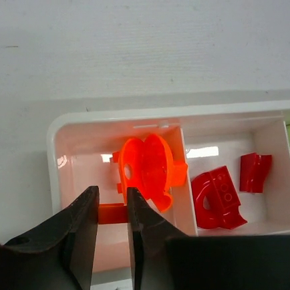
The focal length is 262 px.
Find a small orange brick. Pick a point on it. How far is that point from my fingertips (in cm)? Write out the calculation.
Where the fingertips would meet: pixel (116, 192), depth ≈ 14.9 cm
Small orange brick: pixel (112, 214), depth ≈ 14.4 cm
Ahead = object depth - fingertip depth = 14.4 - 14.9 = -0.5 cm
Right of the fingertips ≈ -0.2 cm
Down from the fingertips ≈ 1.1 cm
Total distance = √(ahead² + right² + down²) = √((-0.5)² + (-0.2)² + 1.1²) = 1.2 cm
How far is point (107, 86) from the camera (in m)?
0.224
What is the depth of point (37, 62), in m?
0.217
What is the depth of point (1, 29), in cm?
21.6
